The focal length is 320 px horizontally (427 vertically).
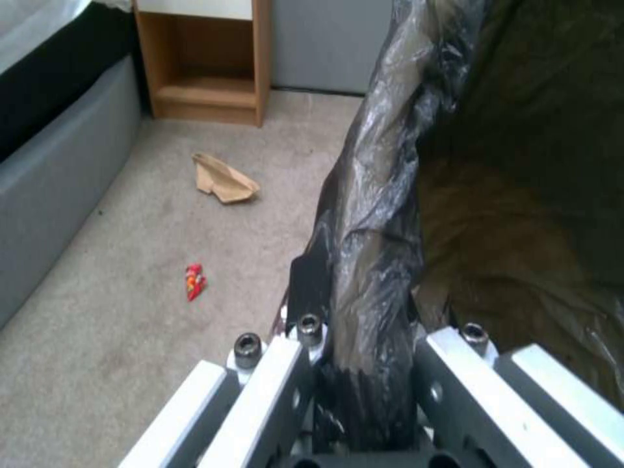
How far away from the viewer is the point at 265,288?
2.163ft

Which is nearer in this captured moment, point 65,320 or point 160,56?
point 65,320

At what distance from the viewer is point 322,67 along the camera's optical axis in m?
1.245

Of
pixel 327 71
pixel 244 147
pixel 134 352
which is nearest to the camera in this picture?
pixel 134 352

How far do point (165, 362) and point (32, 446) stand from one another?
0.183m

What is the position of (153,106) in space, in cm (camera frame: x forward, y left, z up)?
(106.3, 52.3, 33.5)

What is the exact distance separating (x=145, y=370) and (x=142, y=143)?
2.029 feet

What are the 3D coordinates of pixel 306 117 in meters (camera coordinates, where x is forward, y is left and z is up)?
(1.149, 0.014, 0.331)

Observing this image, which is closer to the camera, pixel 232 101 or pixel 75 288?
pixel 75 288

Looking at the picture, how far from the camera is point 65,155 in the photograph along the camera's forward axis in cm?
66.8

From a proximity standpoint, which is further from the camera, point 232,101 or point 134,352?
point 232,101

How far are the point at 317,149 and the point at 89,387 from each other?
0.744 m

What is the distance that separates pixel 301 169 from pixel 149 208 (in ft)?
1.358

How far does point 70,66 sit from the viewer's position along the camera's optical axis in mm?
696

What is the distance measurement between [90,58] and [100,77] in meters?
0.055

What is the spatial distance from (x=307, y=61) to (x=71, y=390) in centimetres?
107.6

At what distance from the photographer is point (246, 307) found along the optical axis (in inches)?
24.87

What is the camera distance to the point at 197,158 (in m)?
0.878

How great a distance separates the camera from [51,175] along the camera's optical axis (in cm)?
63.6

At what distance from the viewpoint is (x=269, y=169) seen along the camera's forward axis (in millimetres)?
931

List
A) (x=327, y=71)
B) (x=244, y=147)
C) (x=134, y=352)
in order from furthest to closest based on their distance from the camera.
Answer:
1. (x=327, y=71)
2. (x=244, y=147)
3. (x=134, y=352)

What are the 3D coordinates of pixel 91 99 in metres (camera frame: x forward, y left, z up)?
(0.752, 0.519, 0.251)

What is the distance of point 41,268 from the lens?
0.628 meters
